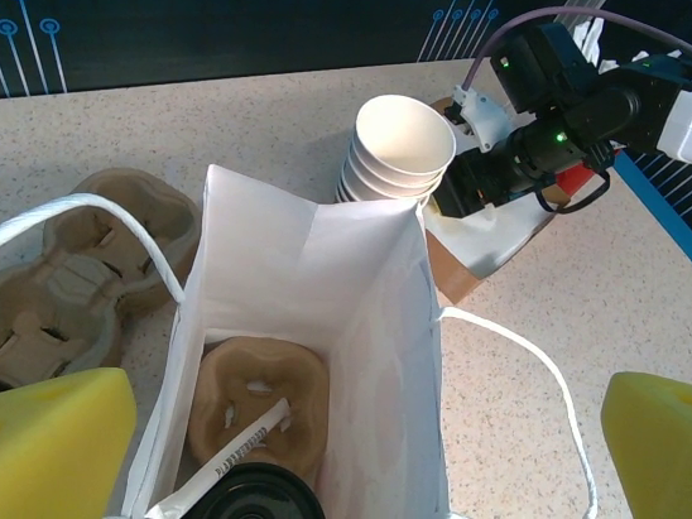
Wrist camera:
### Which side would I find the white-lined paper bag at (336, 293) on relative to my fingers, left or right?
Left

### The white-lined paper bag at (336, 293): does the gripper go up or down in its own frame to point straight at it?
Down

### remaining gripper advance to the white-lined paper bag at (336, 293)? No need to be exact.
20 cm

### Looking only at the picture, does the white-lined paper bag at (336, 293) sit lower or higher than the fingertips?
Higher

